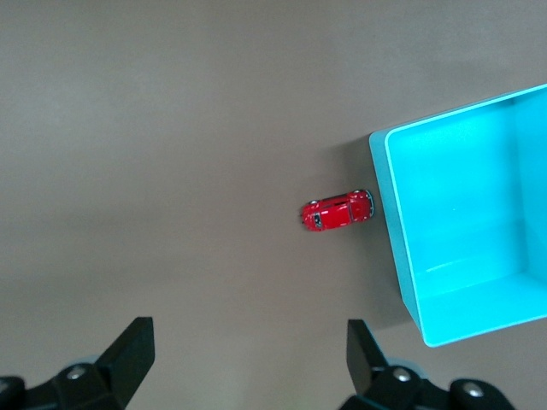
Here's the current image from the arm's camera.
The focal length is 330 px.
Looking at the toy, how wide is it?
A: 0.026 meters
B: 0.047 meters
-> B: 0.047 meters
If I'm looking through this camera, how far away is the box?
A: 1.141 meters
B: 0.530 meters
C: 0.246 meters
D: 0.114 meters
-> B: 0.530 meters
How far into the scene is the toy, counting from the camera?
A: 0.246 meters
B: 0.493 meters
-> B: 0.493 meters
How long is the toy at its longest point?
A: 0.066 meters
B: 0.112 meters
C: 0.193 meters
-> B: 0.112 meters
